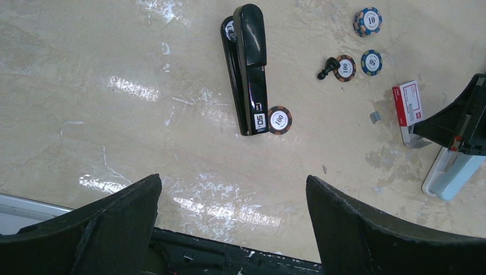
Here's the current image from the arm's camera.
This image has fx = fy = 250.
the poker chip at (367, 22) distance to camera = 357 mm
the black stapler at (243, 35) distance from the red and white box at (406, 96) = 296 mm
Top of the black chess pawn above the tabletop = 17 mm
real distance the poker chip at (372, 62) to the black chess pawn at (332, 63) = 83 mm
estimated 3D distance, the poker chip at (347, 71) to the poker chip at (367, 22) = 75 mm
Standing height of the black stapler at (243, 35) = 71 mm
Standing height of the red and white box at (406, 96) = 15 mm
